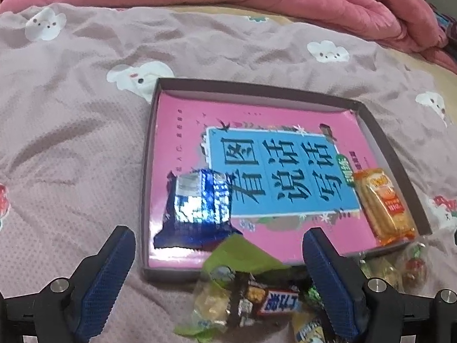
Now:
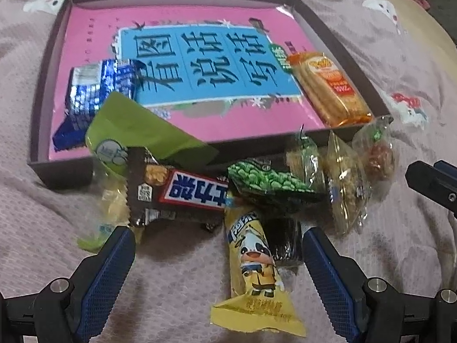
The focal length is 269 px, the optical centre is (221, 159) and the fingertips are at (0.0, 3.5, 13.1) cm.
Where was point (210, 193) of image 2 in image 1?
[287, 303]
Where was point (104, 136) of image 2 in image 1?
[219, 263]
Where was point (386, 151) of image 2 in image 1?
[421, 265]
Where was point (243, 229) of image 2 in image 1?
[311, 333]
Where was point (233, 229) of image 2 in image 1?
[302, 331]
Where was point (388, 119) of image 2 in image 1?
[428, 233]
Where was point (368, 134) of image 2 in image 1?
[410, 252]
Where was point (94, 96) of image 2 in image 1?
[196, 209]
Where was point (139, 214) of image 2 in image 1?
[235, 317]
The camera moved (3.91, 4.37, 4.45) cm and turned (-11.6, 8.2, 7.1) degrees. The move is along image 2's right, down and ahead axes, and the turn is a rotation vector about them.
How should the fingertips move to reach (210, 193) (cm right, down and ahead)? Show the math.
Same point in image 1: (287, 303)
Lens distortion: too large to triangulate
Depth ≈ 15.3 cm
Right of the camera = (x - centre x) * depth / focal length = (210 - 221) * 15.3 / 269 = -0.6 cm
Down from the camera = (y - centre y) * depth / focal length = (193 - 159) * 15.3 / 269 = 1.9 cm
From the fingertips = (right, down, depth) - fingertips = (-0.6, 1.9, 15.3) - (0.0, 3.5, 13.1) = (-0.6, -1.6, 2.2) cm
Between the fingers? no
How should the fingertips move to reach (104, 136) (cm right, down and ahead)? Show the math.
Same point in image 1: (219, 263)
Lens distortion: too large to triangulate
Depth ≈ 12.3 cm
Right of the camera ≈ -5.8 cm
Down from the camera ≈ -1.2 cm
From the fingertips = (right, down, depth) - fingertips = (-5.8, -1.2, 12.3) - (0.0, 3.5, 13.1) = (-5.8, -4.7, -0.8) cm
Between the fingers? no
